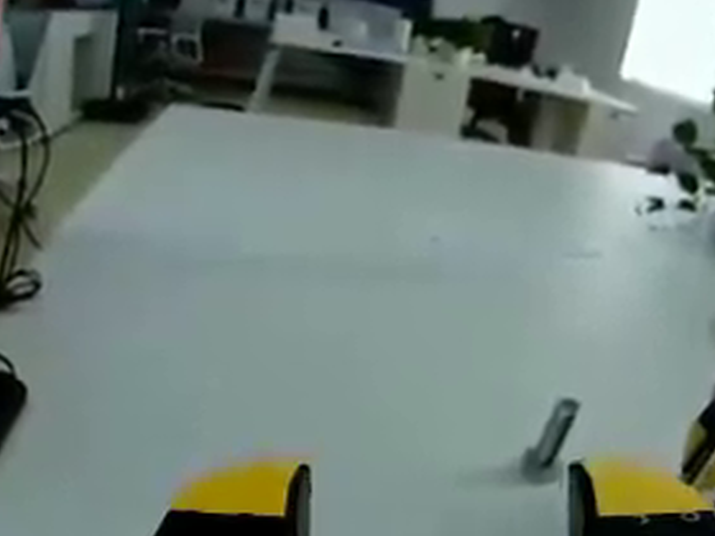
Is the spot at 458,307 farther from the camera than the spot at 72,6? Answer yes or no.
No.

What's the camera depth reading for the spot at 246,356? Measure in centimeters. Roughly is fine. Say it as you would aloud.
Forty-six centimetres.

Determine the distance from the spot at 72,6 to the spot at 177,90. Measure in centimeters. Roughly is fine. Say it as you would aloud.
One hundred twenty-six centimetres.

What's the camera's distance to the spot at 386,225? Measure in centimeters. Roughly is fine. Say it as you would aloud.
Seventy-five centimetres.

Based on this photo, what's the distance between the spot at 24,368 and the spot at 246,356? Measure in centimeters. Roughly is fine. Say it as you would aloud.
Twenty centimetres.

